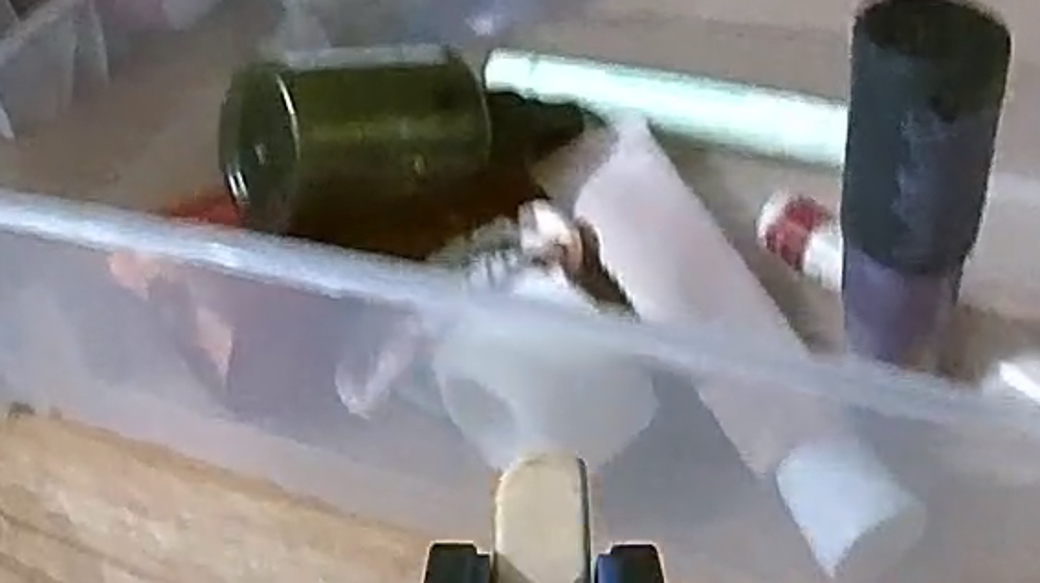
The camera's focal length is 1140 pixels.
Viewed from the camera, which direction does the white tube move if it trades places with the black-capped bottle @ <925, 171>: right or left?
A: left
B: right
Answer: B: right
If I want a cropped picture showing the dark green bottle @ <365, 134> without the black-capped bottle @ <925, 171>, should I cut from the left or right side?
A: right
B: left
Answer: A: right
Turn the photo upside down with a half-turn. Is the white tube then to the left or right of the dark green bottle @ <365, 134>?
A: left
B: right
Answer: A: left
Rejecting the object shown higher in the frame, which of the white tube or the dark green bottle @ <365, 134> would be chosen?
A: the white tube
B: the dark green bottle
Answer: A: the white tube
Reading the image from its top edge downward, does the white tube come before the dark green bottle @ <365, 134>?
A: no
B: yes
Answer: A: no
